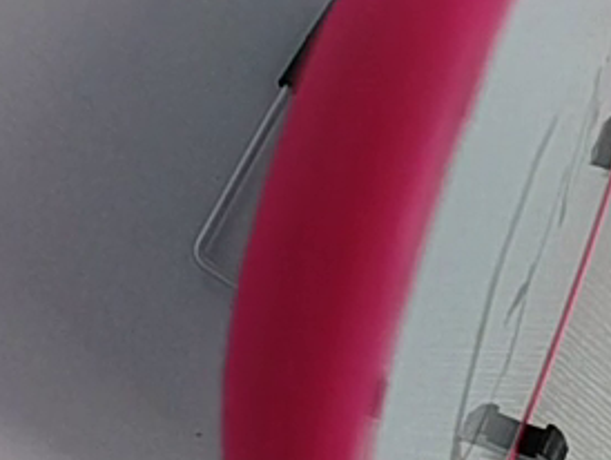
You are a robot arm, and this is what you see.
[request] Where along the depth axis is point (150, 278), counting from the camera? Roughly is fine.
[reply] 30 cm.
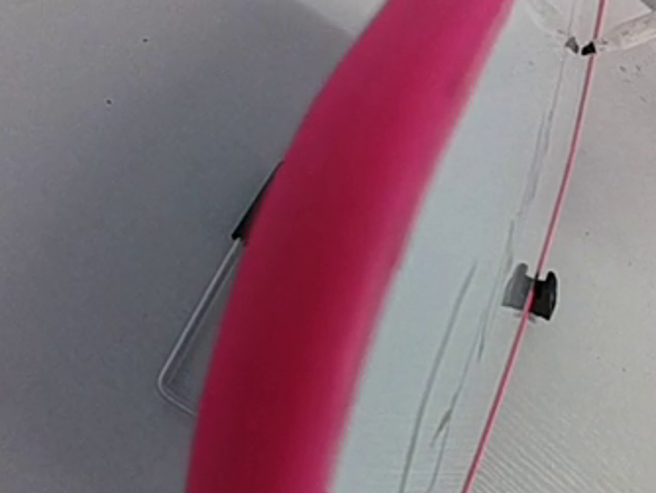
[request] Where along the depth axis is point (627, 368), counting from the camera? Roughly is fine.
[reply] 38 cm.
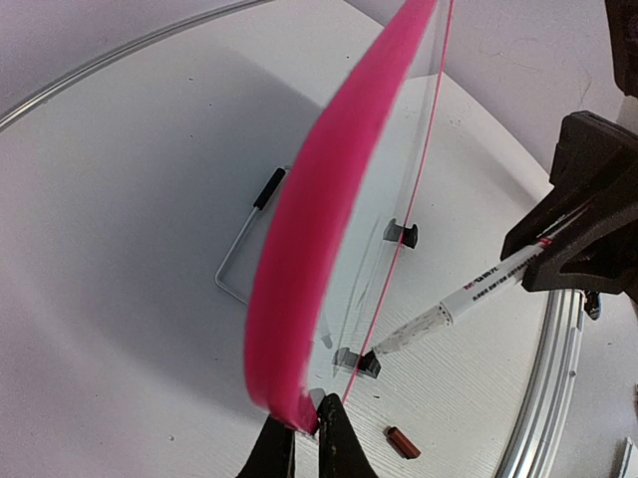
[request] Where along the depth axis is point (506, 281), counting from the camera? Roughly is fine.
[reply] 11 cm.
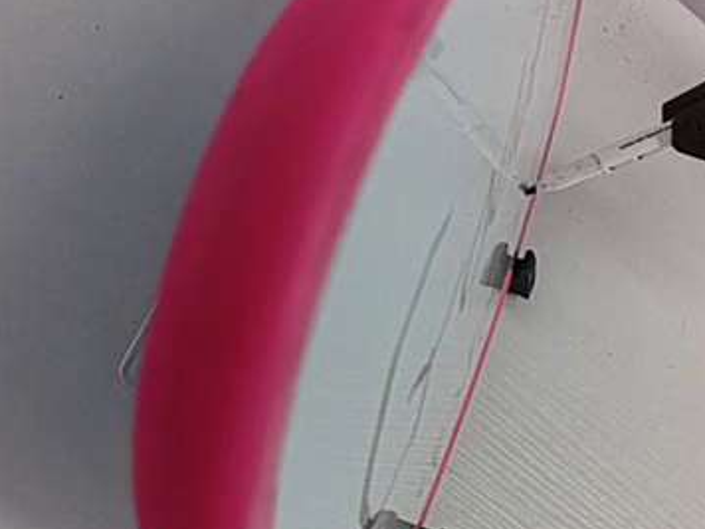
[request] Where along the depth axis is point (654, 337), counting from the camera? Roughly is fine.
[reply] 39 cm.
